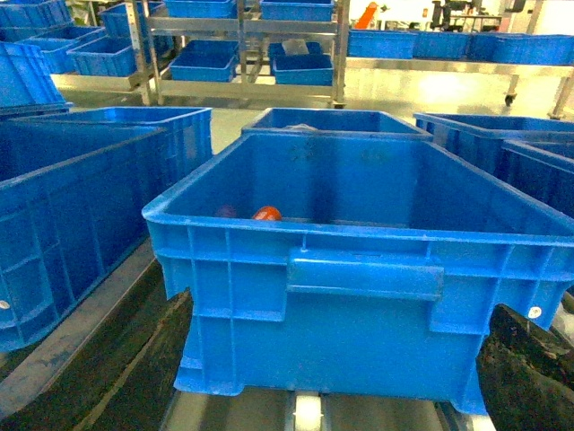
what is the distance from camera to point (129, 153) minus the distance to point (293, 338)
Measure in mm. No need to be exact. 252mm
Compare the depth of point (332, 218) and point (160, 350). Which is farther? point (332, 218)
distance from camera to point (369, 128)? Measure in mm. No need to be exact. 1058mm
